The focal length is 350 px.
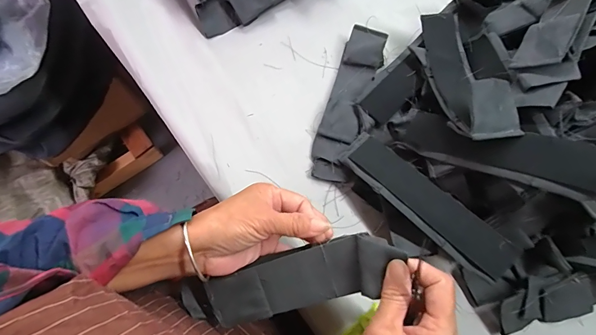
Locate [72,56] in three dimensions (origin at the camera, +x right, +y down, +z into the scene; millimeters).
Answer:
(-513, -254, 807)

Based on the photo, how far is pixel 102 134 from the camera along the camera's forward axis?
1013mm

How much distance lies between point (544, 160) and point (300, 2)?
1.146ft

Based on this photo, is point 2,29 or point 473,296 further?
point 2,29

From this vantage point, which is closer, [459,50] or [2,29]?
[459,50]

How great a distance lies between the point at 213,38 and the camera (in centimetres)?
46.3

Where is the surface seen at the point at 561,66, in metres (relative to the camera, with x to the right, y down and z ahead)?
(0.243, -0.093, 0.327)

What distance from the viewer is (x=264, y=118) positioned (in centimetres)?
43.8

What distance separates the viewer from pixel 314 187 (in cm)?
41.6

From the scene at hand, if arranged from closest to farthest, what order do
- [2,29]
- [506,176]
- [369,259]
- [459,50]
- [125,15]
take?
[369,259]
[506,176]
[459,50]
[125,15]
[2,29]

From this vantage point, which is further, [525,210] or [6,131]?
[6,131]

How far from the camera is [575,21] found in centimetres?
32.6

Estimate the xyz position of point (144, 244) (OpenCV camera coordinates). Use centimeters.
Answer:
(-12.0, 6.1, 27.8)

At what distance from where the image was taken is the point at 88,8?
1.543 ft

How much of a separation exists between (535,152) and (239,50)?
1.144ft

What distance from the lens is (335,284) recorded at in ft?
0.98

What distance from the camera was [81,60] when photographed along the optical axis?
31.95 inches

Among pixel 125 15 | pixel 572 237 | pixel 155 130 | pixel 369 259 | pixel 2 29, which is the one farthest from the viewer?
pixel 155 130

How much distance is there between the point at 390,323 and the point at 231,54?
14.29 inches

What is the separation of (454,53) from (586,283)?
0.908 ft

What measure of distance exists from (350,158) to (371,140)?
35 millimetres

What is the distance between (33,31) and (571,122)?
0.93 m

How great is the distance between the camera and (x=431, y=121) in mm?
383
